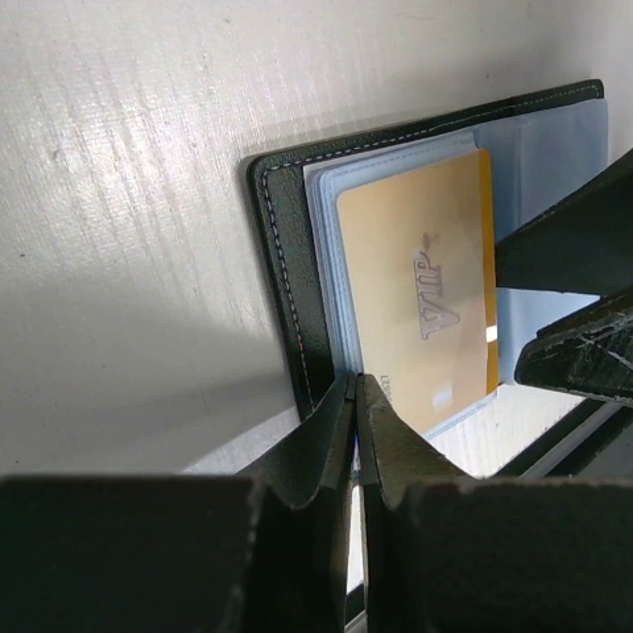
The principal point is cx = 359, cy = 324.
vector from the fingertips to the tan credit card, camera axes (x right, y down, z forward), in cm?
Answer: (1.8, -4.4, -0.9)
